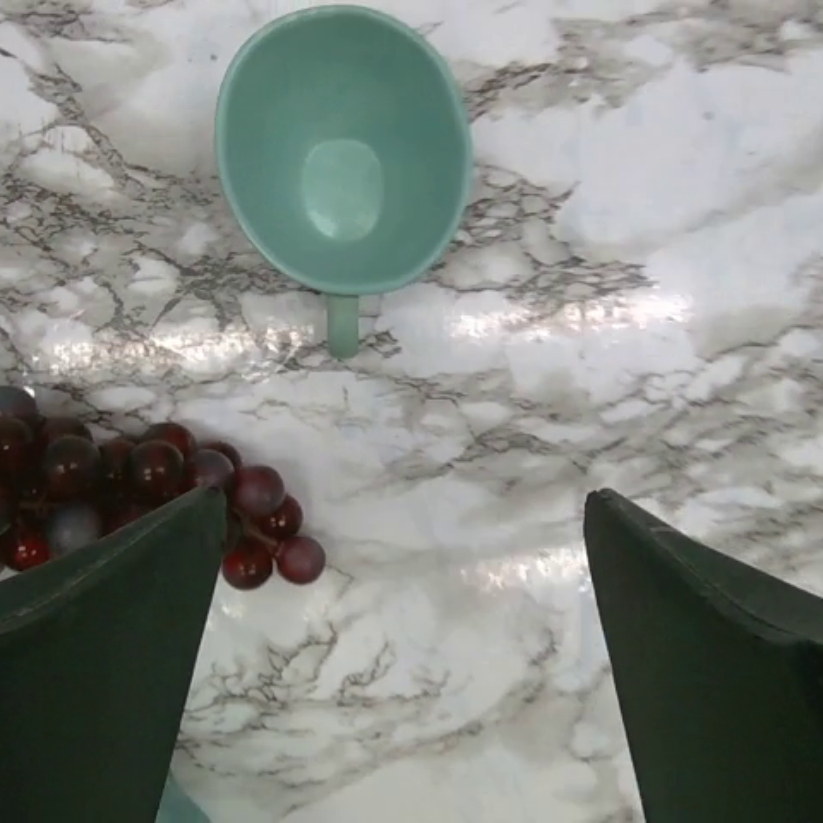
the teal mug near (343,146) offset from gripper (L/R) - 1.2 inches left
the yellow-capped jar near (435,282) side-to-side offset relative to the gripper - no yellow-capped jar in view
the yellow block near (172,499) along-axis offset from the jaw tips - yellow block not visible
